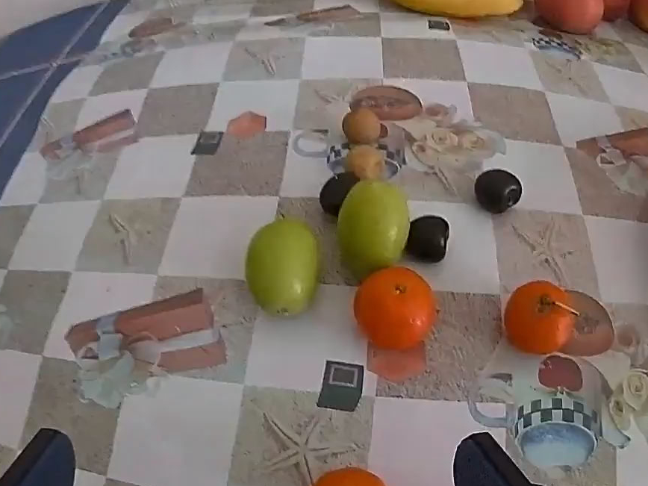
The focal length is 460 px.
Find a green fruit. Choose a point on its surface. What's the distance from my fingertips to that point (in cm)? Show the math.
Where the fingertips would meet: at (259, 417), depth ≈ 13.1 cm
Green fruit: at (283, 252), depth ≈ 22.3 cm
Ahead = object depth − fingertip depth = 22.3 − 13.1 = 9.2 cm
Right of the fingertips ≈ 1.1 cm
Down from the fingertips ≈ -5.7 cm
Straight-line distance = √(ahead² + right² + down²) = √(9.2² + 1.1² + (-5.7)²) = 10.9 cm
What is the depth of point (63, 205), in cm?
32.5
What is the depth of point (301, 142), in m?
0.304
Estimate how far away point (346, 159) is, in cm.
26.7
